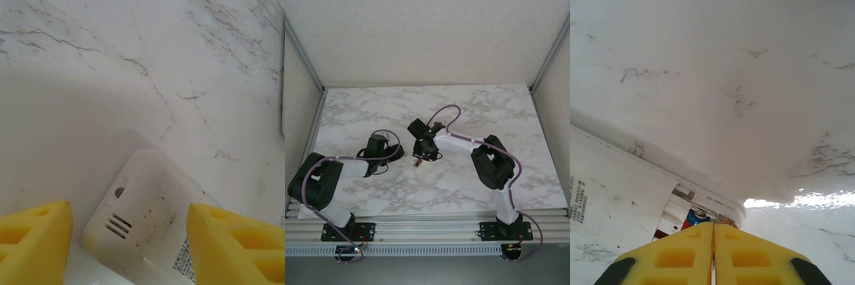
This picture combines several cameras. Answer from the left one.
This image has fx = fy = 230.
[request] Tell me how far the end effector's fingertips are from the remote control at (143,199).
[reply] I'd put it at 0.8 cm.
